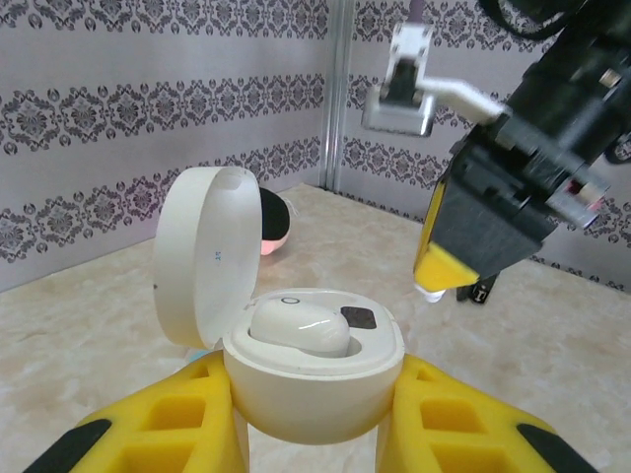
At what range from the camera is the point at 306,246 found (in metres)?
0.64

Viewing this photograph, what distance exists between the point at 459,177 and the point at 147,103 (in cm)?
50.5

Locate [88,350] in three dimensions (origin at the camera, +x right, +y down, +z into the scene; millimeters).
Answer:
(-236, 119, 412)

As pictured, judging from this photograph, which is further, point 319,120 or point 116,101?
point 319,120

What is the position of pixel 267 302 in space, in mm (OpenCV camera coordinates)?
(-9, 13, 82)

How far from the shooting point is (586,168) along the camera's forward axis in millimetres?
175

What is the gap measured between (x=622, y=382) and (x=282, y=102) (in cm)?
67.5

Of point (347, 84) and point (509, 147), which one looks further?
point (347, 84)

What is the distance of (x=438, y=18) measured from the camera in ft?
2.22

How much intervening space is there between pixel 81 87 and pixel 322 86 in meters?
0.49

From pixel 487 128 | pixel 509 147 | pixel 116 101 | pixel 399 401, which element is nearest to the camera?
pixel 399 401

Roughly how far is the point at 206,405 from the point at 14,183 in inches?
21.09

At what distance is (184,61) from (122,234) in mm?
280

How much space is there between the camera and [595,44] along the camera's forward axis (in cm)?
18.6

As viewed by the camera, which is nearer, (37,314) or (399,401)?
(399,401)

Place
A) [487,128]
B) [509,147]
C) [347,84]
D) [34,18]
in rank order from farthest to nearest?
[347,84] > [34,18] > [487,128] > [509,147]

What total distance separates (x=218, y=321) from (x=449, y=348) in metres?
0.41

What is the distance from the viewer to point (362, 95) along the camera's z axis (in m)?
0.82

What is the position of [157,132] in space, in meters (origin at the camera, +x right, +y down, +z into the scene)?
(-0.231, -0.163, 0.588)

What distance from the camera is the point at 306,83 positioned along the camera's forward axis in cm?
79.5

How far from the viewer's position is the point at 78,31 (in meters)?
0.47

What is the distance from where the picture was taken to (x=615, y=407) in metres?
0.38

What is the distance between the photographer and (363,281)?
0.56 meters
